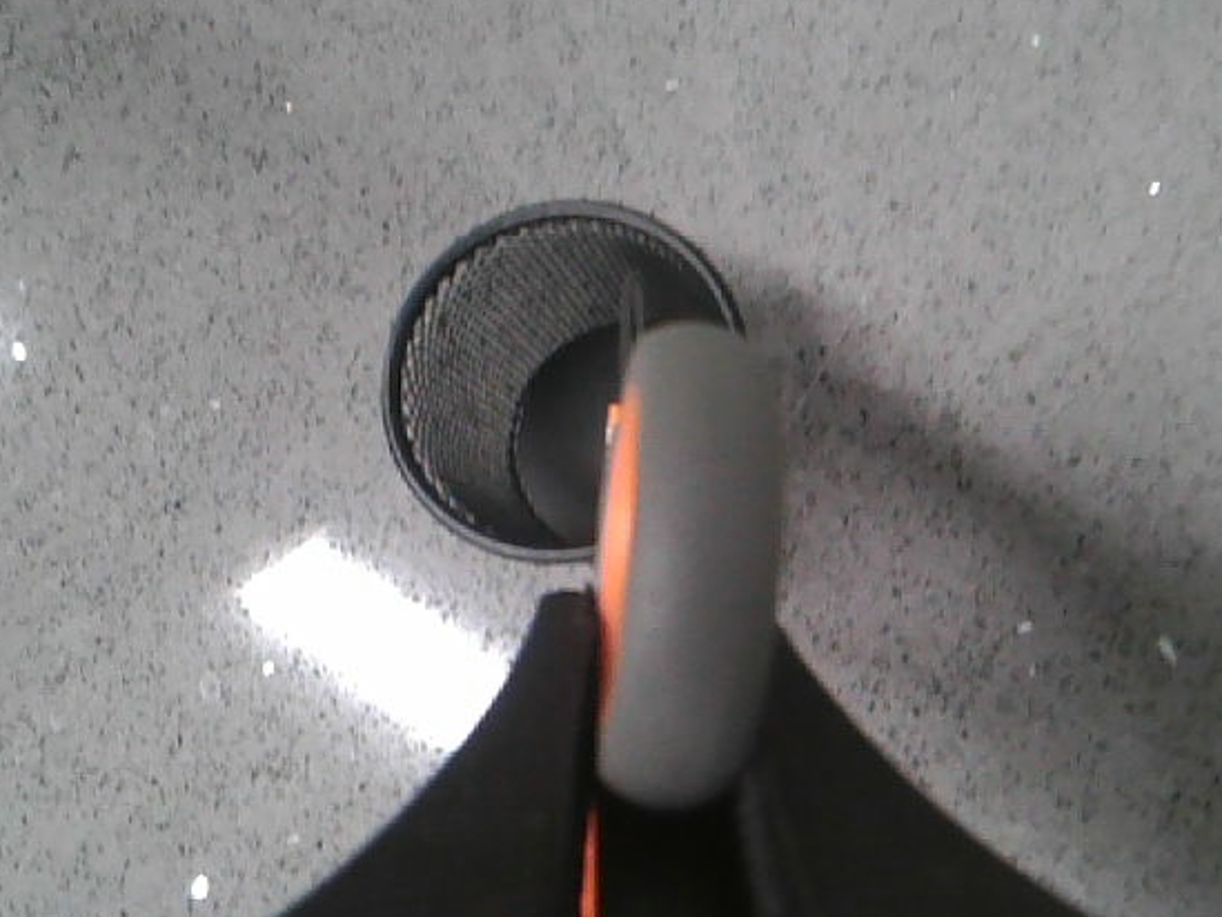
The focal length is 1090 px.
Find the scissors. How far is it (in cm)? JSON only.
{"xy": [684, 553], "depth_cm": 7.3}
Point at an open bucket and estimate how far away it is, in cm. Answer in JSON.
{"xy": [499, 386], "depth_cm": 32.8}
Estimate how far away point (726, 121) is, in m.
0.365
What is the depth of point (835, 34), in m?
0.367
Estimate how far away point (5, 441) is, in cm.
37.9
